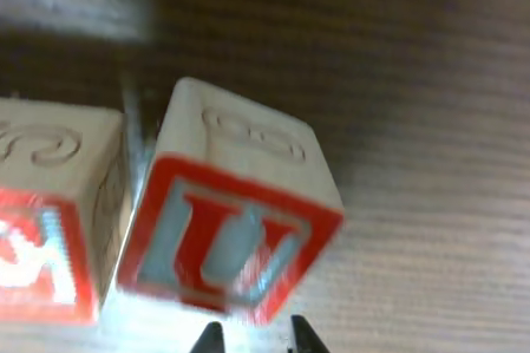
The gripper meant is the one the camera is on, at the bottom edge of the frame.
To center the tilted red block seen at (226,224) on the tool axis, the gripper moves 0 cm left and 4 cm up.
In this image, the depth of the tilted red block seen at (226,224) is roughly 6 cm.
